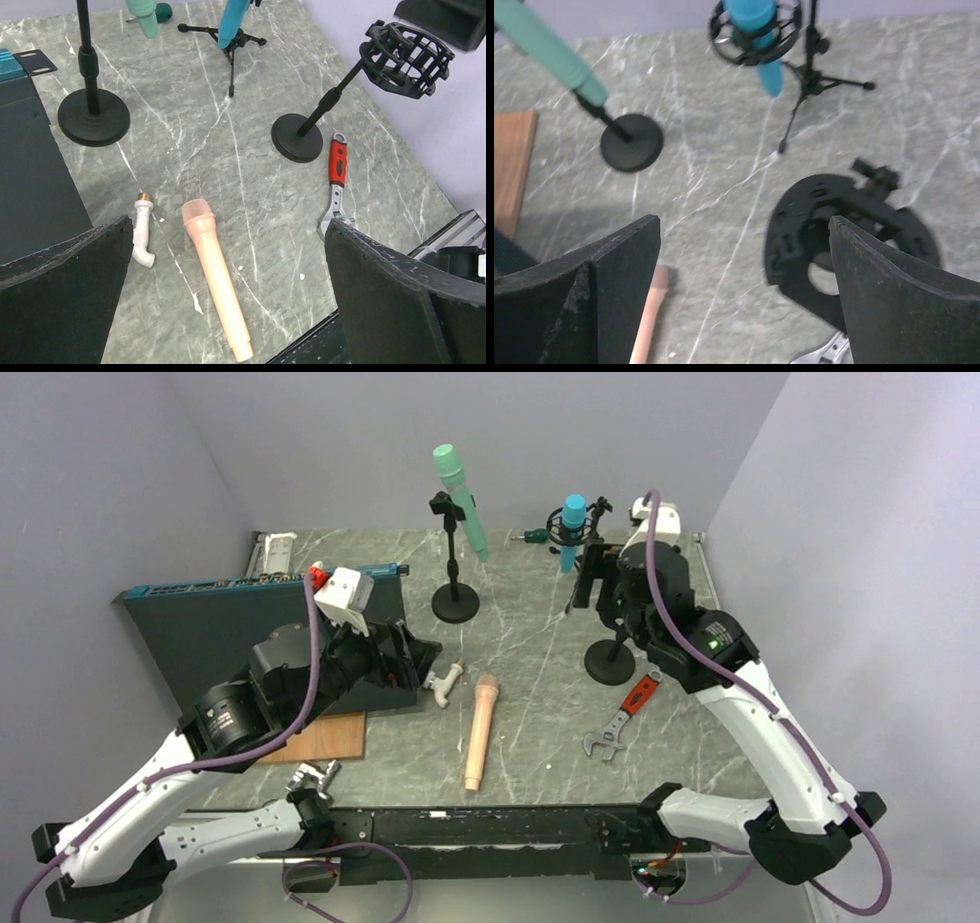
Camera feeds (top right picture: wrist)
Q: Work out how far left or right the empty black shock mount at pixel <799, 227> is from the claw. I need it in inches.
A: right by 1.2 in
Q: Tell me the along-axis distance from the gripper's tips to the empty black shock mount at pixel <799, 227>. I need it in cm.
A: 1.8 cm
